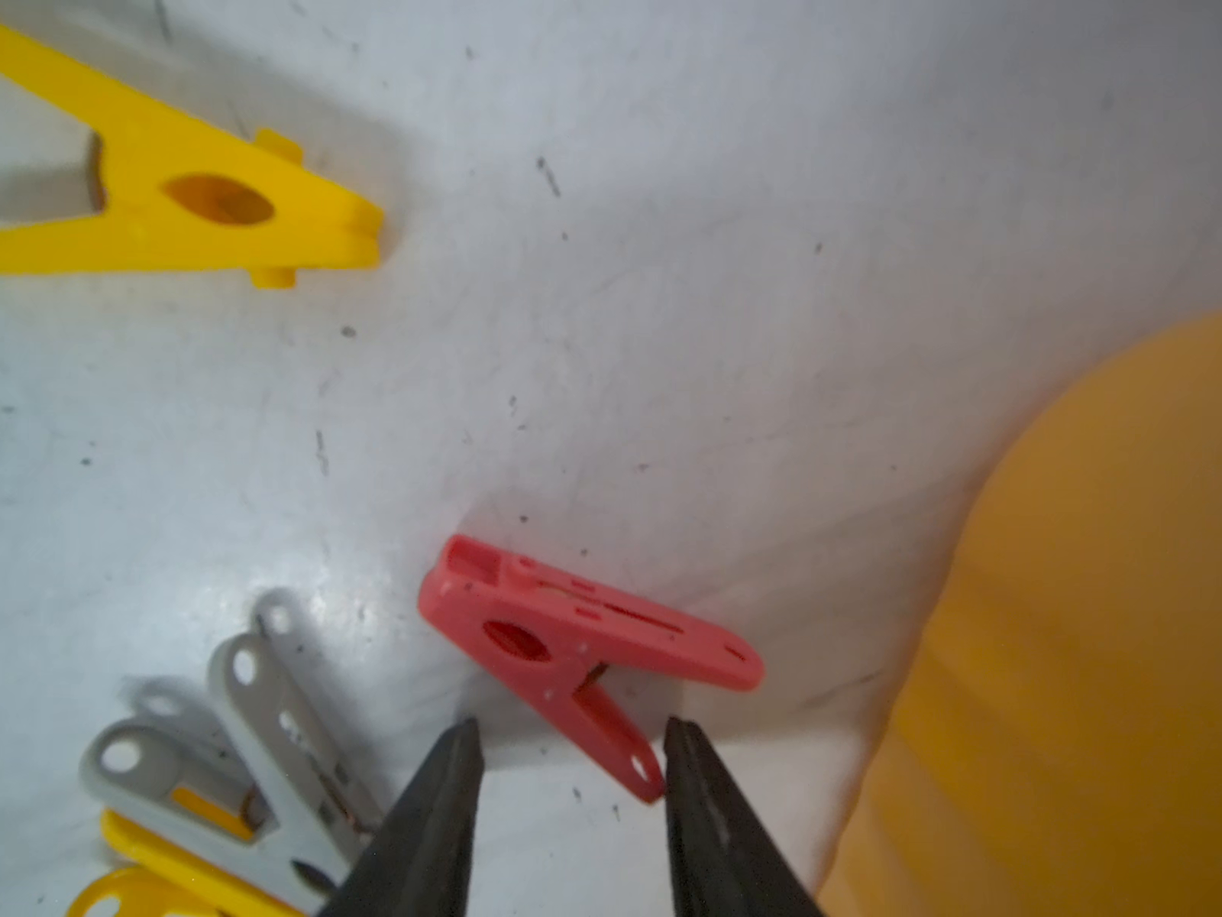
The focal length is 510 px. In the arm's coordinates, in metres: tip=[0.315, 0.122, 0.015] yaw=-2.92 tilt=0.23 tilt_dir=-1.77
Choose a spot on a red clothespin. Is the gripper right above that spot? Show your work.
Red clothespin: at (547, 636)
Where the gripper would land: (578, 746)
Error right in the image ≈ -0.006 m
Error up in the image ≈ 0.030 m
Image right, in the arm's axes = (cos(yaw), sin(yaw)) = (cos(-2.92), sin(-2.92)) = (-0.976, -0.220)
Image up, in the arm's axes = (-sin(yaw), cos(yaw)) = (0.220, -0.976)
Move = error right × image right + error up × image up = -0.006 × (-0.976, -0.220) + 0.030 × (0.220, -0.976) = (0.012, -0.028) m
Target = tip + move = (0.315, 0.122) + (0.012, -0.028) = (0.327, 0.094) m
Distance to move = √(0.012² + (-0.028)²) = 0.030 m
Lined up (within 0.02 m)? 0.030 ≥ 0.02, so no
